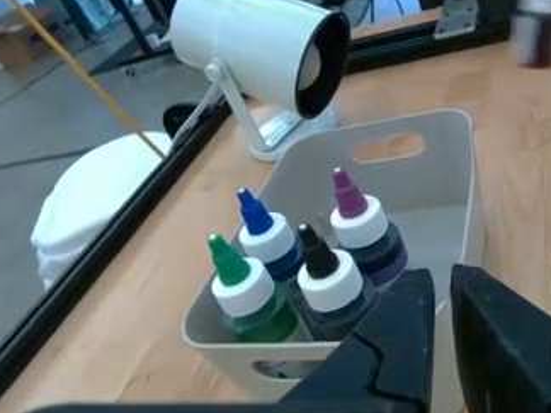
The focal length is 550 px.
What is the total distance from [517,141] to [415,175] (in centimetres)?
12.2

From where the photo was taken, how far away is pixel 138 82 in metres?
4.299

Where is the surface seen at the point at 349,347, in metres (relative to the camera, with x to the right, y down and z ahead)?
(0.010, 0.018, 0.072)

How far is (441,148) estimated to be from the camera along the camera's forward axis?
0.381 meters

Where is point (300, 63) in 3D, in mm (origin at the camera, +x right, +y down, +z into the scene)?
(24, -130, 503)

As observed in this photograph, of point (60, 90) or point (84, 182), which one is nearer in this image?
point (84, 182)

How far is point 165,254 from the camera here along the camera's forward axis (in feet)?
1.791

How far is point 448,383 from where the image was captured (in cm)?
27.5

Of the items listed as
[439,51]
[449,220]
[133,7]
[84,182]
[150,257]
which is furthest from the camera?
[133,7]

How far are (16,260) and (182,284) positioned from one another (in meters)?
2.561

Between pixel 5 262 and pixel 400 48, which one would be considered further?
pixel 5 262

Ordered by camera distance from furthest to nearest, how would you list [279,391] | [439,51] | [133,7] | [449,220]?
[133,7]
[439,51]
[449,220]
[279,391]

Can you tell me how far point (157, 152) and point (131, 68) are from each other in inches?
145.31

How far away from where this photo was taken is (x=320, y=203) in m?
0.434

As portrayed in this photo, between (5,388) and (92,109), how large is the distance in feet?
13.696

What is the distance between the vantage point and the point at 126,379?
0.424 metres

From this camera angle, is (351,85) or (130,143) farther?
(130,143)

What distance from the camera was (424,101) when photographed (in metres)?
0.584

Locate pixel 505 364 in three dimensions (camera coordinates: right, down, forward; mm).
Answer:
(31, 21, 70)

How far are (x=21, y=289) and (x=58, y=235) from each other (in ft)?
4.564

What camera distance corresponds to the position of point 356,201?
28.2cm

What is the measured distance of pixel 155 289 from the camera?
1.652 ft

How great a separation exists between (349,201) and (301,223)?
0.145 meters
